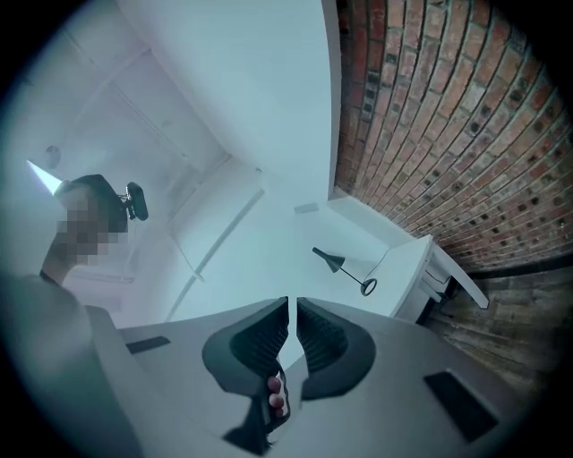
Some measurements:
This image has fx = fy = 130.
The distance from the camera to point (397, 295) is 0.47 metres.
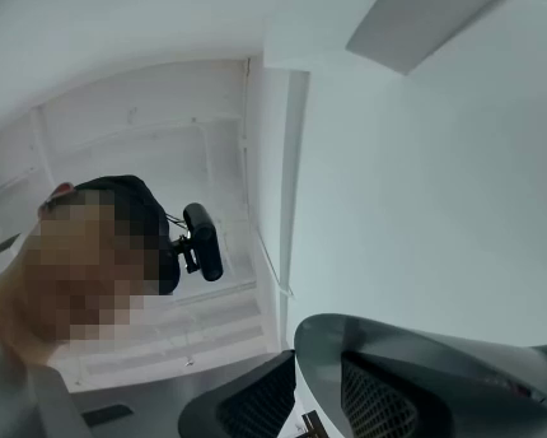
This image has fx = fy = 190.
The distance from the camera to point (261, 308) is 3.07 metres.
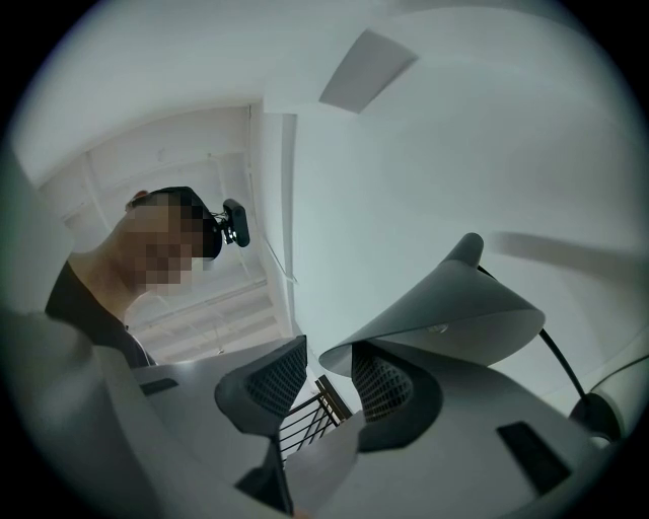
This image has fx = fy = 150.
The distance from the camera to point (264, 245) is 1.81 metres.
